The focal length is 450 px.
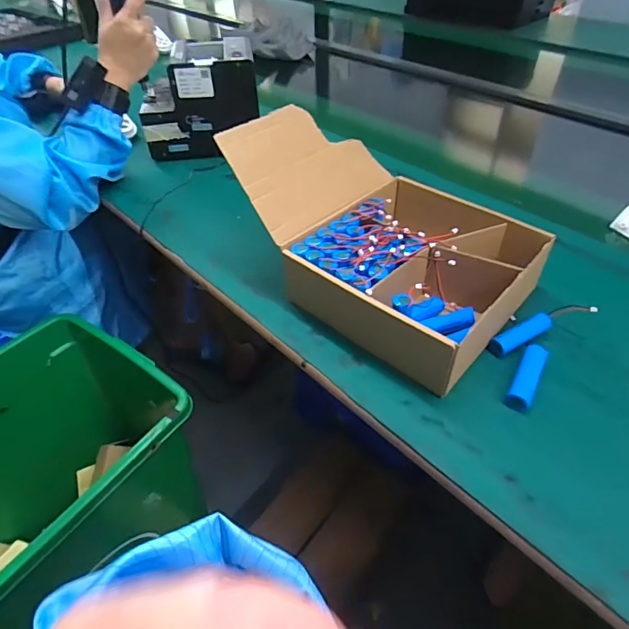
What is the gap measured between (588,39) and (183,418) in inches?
70.16

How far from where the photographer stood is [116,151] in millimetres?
658

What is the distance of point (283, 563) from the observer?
7.04 inches

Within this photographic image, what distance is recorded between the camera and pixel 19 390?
0.718 m

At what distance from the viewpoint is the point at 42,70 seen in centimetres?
86.8

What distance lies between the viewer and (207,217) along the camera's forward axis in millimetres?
610

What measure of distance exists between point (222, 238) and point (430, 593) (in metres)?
0.805

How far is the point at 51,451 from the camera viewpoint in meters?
0.820

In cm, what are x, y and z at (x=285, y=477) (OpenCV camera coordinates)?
(-7.5, 43.3, 120.5)

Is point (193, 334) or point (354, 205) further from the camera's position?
point (193, 334)

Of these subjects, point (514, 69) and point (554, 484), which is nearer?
point (554, 484)

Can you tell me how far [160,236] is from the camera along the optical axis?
0.577m

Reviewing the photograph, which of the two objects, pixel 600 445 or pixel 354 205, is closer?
pixel 600 445

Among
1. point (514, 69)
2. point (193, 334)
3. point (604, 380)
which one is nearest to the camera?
point (604, 380)

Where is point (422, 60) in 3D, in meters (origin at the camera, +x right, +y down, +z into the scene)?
(0.404, -0.948, 1.645)

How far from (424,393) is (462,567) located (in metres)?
0.654

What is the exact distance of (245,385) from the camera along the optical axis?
130.5cm

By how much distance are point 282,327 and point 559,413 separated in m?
0.267

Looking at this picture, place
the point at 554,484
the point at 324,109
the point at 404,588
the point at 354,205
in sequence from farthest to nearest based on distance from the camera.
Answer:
the point at 324,109 → the point at 404,588 → the point at 354,205 → the point at 554,484

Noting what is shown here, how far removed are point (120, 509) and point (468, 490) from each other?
56.3 centimetres

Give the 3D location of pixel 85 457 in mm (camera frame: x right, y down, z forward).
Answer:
(-438, 273, 875)

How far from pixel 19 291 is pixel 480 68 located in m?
1.605

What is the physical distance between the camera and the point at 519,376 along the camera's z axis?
40.2 centimetres
